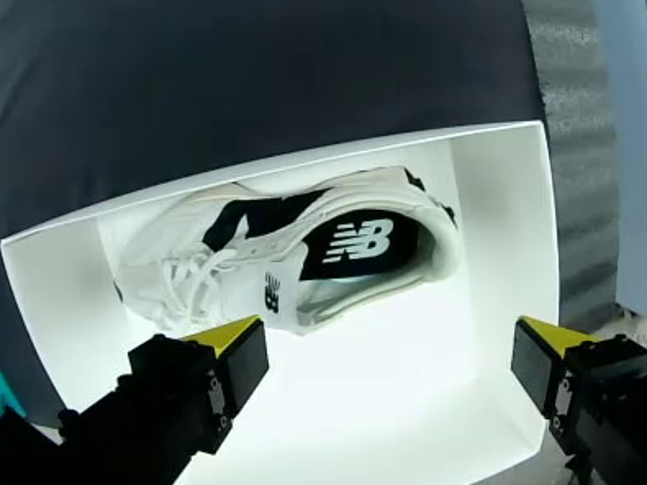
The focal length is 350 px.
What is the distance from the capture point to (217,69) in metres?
0.275

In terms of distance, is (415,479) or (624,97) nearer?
(415,479)

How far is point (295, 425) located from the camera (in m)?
0.368

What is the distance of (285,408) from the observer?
0.364 m

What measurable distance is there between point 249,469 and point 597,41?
0.660 meters

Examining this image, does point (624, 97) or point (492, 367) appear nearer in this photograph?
point (492, 367)

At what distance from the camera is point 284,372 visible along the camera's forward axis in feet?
1.156

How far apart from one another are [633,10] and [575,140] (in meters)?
0.400

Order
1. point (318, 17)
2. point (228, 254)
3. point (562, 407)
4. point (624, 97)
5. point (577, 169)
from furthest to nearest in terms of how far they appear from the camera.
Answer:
1. point (624, 97)
2. point (577, 169)
3. point (318, 17)
4. point (228, 254)
5. point (562, 407)

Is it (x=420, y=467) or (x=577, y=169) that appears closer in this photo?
(x=420, y=467)

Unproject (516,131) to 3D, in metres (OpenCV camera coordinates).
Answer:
(0.120, -0.068, 0.184)

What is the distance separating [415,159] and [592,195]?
0.784 feet

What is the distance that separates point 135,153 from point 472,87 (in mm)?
333

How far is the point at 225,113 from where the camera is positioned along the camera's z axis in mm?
286

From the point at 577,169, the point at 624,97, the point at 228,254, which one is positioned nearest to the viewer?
the point at 228,254

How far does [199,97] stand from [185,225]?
0.379ft

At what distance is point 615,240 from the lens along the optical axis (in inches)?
13.47

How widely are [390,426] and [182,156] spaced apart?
351mm

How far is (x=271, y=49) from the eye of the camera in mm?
272

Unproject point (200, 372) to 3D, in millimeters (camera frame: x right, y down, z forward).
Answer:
(-31, 32, 77)

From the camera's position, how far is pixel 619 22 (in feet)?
1.188

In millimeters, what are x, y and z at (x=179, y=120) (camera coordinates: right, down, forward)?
(-137, -105, 285)

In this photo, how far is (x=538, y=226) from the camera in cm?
19.2
